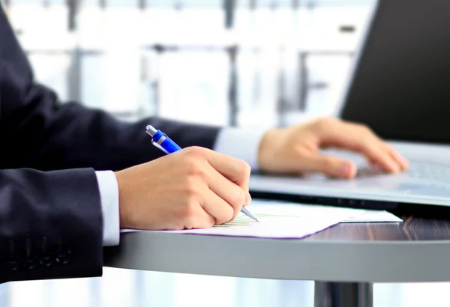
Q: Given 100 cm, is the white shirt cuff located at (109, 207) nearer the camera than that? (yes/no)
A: yes
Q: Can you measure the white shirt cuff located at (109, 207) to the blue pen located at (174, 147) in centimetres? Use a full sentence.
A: The actual distance between the white shirt cuff located at (109, 207) and the blue pen located at (174, 147) is close to 10.6 cm.
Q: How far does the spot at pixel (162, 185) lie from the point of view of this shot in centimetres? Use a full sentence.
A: The spot at pixel (162, 185) lies at roughly 88.2 cm from the camera.
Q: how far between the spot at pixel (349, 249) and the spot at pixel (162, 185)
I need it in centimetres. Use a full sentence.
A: Measured point to point, the spot at pixel (349, 249) and the spot at pixel (162, 185) are 19.0 cm apart.
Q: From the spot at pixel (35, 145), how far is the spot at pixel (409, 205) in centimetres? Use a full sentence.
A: The straight-line distance between the spot at pixel (35, 145) and the spot at pixel (409, 205) is 60.0 cm.
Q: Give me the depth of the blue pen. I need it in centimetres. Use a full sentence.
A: Measured from the camera, the blue pen is 94.1 cm away.
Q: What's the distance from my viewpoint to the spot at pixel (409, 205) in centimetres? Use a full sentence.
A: In camera coordinates, the spot at pixel (409, 205) has a depth of 96.2 cm.
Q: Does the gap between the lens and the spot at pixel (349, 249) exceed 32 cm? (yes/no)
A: yes
